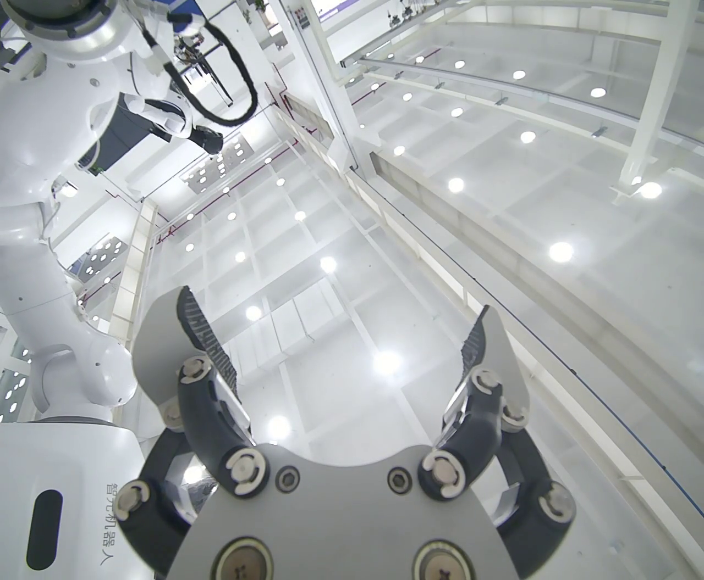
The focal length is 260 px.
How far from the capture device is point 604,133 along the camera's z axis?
3.195m

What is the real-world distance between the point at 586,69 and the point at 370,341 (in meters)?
6.058

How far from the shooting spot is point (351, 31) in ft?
19.028

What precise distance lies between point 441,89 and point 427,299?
4.220m

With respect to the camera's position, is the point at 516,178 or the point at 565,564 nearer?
the point at 565,564

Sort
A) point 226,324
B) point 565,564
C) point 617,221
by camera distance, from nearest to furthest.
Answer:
point 565,564
point 617,221
point 226,324

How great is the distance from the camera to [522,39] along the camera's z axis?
15.209 feet

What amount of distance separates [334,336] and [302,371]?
3.284 feet

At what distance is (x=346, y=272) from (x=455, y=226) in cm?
261.6

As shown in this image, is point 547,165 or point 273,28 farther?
point 273,28

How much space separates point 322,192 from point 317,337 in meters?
4.576

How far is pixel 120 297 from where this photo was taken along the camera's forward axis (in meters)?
7.146

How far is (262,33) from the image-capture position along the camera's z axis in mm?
6475

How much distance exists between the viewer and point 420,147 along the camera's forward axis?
6.004 metres

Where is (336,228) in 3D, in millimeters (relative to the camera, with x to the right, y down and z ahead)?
(-172, -1849, 7098)

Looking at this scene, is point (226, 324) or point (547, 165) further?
point (226, 324)

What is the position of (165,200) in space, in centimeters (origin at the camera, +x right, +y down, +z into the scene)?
(-646.1, -355.2, 933.5)

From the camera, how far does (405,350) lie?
507.5 cm

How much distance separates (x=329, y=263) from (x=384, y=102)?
481.9 centimetres

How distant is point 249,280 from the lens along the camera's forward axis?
7.104m

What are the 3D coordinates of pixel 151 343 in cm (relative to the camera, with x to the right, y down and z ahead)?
(-6.5, 1.5, 8.7)

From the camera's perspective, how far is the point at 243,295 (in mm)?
6854

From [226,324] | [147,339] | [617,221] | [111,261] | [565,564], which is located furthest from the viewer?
[111,261]
